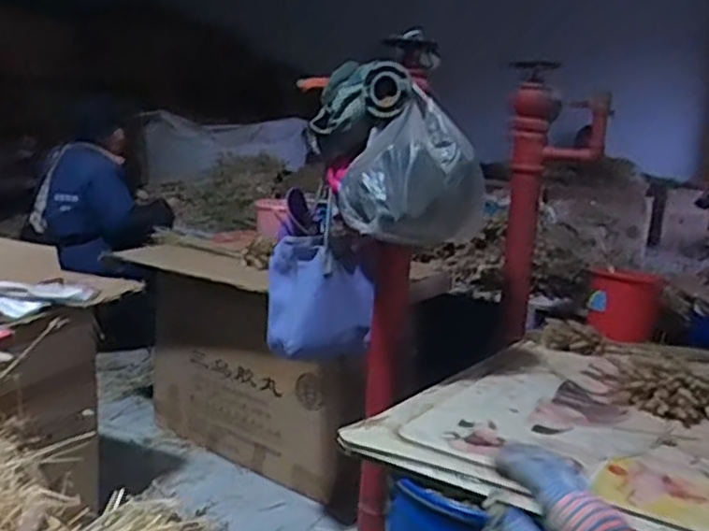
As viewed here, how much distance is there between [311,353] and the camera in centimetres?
162.4

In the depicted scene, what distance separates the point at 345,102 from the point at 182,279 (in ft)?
2.761

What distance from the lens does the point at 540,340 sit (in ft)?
6.257

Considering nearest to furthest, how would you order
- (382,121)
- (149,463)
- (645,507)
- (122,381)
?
(645,507) → (382,121) → (149,463) → (122,381)

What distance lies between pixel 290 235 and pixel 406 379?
1.544 feet

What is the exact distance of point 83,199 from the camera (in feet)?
8.687

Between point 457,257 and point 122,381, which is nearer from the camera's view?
point 457,257

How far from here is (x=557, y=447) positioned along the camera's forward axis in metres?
1.257

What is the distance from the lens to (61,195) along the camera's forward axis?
2.722m

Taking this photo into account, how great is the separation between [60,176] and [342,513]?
1.695 metres

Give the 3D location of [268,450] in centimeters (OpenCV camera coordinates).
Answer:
(-24.1, 52.1, 205.8)

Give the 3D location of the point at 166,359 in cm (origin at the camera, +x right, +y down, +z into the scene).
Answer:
(-58.3, 29.2, 227.1)

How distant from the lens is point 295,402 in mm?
1971

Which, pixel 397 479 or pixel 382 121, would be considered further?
pixel 382 121

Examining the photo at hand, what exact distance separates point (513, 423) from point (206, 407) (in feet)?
3.834

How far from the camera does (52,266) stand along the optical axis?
181.0 cm

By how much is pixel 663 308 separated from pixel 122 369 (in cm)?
191.4

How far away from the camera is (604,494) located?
109.3 centimetres

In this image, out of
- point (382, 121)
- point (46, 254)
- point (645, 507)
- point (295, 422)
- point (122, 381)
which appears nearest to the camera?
point (645, 507)

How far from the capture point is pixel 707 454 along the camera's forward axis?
4.026 ft

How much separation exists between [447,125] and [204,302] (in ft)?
3.167

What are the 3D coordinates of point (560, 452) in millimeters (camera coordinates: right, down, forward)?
(353, 319, 1249)

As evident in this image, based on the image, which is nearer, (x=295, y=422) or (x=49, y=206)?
(x=295, y=422)
